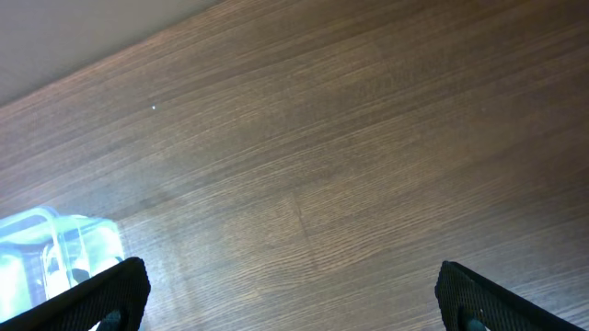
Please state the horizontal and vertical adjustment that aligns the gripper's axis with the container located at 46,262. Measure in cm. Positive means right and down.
(-31.7, 20.1)
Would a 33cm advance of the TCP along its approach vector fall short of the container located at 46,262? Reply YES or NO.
NO
